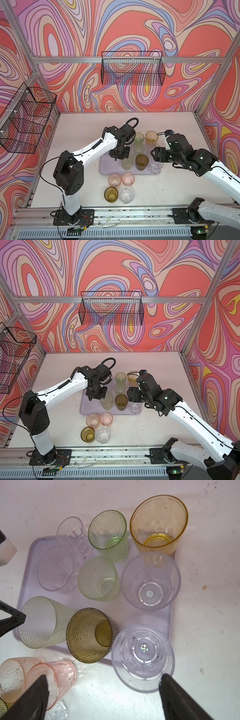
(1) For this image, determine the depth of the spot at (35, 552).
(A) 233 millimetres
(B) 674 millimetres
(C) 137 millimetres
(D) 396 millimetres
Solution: (D)
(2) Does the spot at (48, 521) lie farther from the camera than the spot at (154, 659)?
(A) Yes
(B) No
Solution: (A)
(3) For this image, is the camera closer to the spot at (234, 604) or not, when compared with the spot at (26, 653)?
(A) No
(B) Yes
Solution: (B)
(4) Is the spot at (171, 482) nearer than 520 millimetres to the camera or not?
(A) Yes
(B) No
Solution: (A)
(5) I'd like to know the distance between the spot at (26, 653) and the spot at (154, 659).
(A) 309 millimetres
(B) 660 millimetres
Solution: (A)
